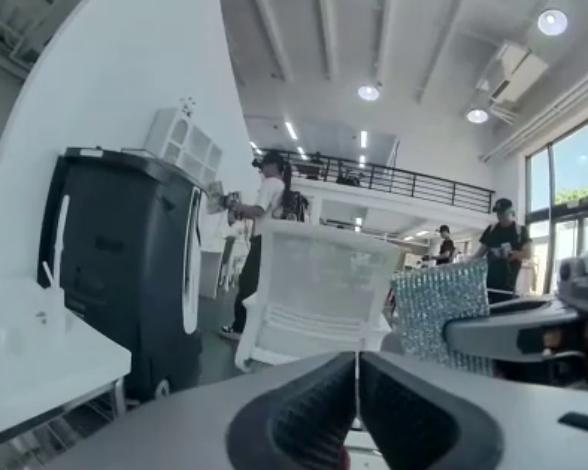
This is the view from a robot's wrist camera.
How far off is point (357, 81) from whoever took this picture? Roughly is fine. 17 feet
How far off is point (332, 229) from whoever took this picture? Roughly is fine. 2 feet
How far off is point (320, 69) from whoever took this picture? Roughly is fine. 17 feet
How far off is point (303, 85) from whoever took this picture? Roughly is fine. 18 feet
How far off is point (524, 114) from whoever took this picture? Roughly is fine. 9 feet
